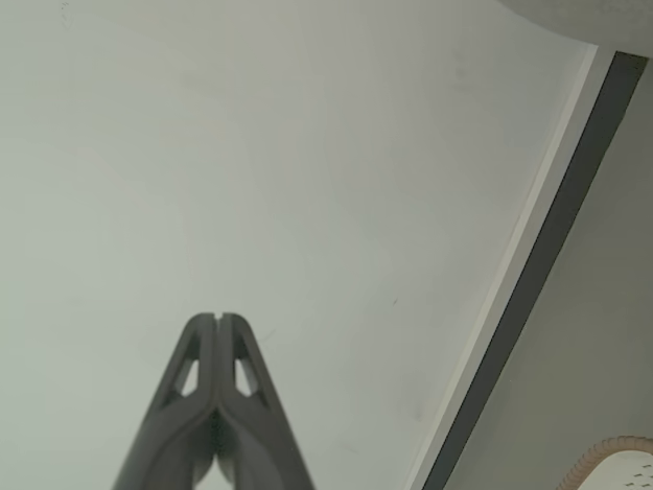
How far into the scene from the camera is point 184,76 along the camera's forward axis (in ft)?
1.701

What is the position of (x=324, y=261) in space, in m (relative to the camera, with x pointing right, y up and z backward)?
(-0.004, -0.020, -0.652)

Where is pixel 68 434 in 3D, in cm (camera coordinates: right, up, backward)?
(-37.9, -27.9, -68.5)

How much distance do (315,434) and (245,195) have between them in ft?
1.336

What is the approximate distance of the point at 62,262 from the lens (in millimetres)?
570

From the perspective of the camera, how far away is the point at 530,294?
0.738 metres

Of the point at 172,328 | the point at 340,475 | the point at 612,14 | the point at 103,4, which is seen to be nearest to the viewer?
the point at 612,14

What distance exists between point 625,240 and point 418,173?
23.8 cm

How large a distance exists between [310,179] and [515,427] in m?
0.466

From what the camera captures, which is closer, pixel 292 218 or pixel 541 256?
pixel 292 218

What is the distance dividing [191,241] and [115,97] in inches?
7.10

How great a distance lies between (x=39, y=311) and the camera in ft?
1.938

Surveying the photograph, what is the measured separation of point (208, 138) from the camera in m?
0.552

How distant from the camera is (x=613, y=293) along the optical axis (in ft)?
2.101

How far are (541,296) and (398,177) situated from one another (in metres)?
0.277

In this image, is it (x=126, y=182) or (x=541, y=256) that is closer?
(x=126, y=182)

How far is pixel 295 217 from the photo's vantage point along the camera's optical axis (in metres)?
0.616

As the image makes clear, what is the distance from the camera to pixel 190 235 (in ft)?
1.951

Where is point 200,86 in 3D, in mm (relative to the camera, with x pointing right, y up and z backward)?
(-130, 163, -527)

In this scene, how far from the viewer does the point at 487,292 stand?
0.732 m

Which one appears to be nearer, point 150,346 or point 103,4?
point 103,4

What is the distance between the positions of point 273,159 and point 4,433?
21.93 inches

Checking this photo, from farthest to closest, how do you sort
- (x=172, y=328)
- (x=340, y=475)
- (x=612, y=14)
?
(x=340, y=475), (x=172, y=328), (x=612, y=14)
